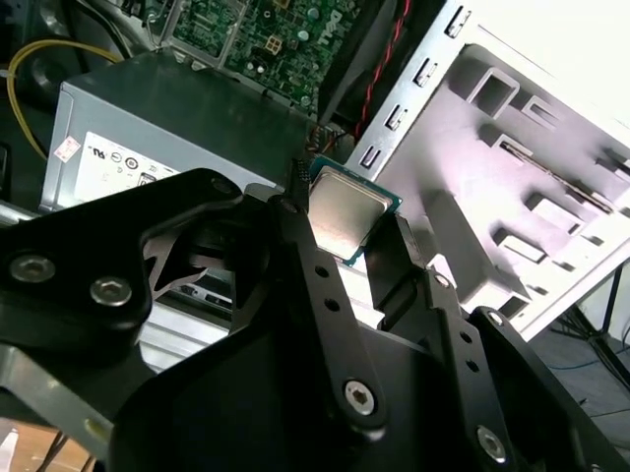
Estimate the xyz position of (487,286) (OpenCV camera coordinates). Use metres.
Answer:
(0.117, 0.036, 0.262)

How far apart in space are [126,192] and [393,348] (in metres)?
0.07

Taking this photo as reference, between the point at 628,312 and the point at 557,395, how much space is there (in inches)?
67.67

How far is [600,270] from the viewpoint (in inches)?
17.11

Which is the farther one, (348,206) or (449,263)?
(449,263)

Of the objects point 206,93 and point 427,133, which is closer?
point 206,93

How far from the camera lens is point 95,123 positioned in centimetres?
19.7

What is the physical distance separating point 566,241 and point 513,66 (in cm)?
19.9

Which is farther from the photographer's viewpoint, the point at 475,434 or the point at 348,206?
the point at 348,206

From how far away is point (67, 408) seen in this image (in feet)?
0.20

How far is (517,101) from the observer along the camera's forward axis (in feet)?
1.05

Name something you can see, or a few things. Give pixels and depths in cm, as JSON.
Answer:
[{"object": "cpu", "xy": [345, 219], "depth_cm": 15.4}]

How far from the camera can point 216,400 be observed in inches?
2.40

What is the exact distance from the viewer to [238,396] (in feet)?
0.21

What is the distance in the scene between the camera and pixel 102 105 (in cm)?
19.2

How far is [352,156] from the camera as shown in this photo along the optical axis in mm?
189

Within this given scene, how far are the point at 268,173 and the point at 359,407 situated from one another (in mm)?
168

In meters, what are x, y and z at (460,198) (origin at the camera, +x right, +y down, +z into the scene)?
(0.144, -0.034, 0.383)
